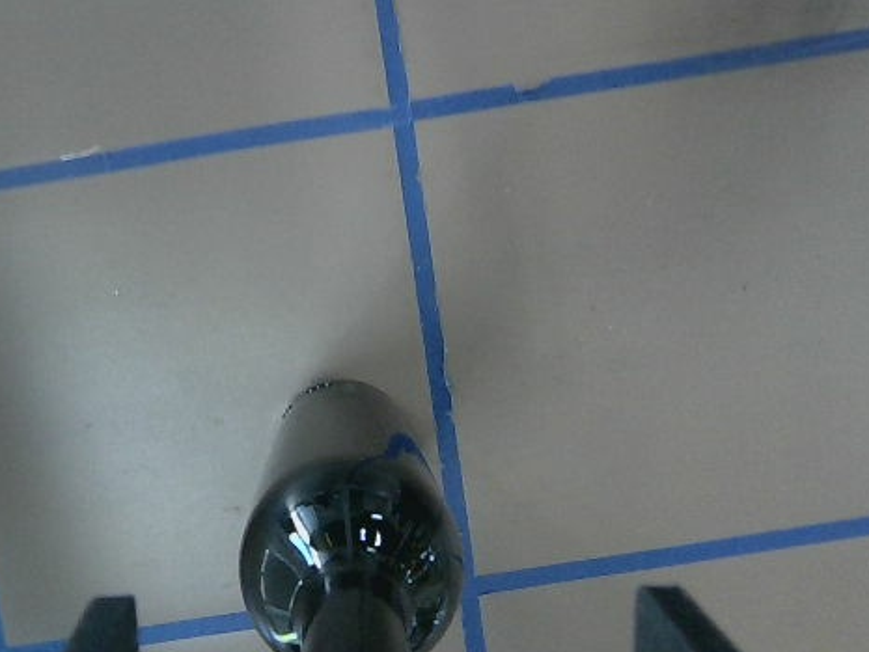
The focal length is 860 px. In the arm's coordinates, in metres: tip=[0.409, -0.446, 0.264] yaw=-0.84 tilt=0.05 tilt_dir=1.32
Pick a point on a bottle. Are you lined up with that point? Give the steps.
Bottle: at (351, 529)
Going straight down, the gripper lands at: (367, 466)
Offset right in the picture ≈ -0.005 m
Offset up in the picture ≈ -0.016 m
Picture right, in the arm's axes = (cos(yaw), sin(yaw)) = (cos(-0.84), sin(-0.84)) = (0.667, -0.745)
Picture up, in the arm's axes = (-sin(yaw), cos(yaw)) = (0.745, 0.667)
Move = offset right · picture right + offset up · picture up = -0.005 · (0.667, -0.745) + (-0.016) · (0.745, 0.667) = (-0.015, -0.007) m
Goal = tip + move = (0.409, -0.446) + (-0.015, -0.007) = (0.394, -0.453) m
Distance to move = √((-0.015)² + (-0.007)²) = 0.017 m
Lined up (within 0.02 m)? 0.017 < 0.02, so yes
